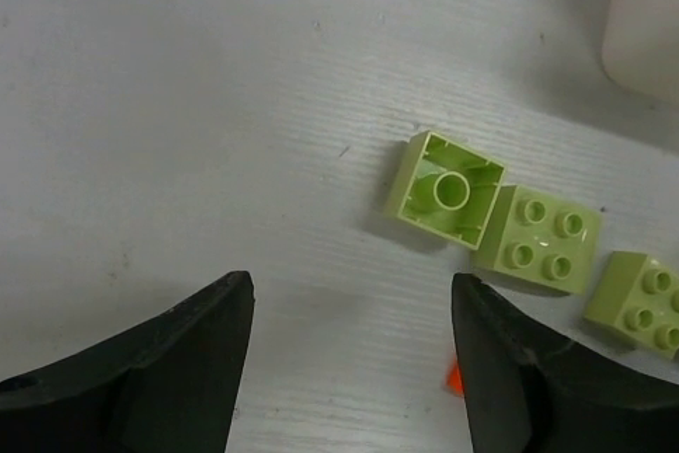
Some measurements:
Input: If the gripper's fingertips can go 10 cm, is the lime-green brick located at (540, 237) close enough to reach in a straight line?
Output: Yes.
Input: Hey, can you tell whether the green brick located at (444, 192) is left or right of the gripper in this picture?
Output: Right.
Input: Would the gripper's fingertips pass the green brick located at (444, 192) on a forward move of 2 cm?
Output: No.
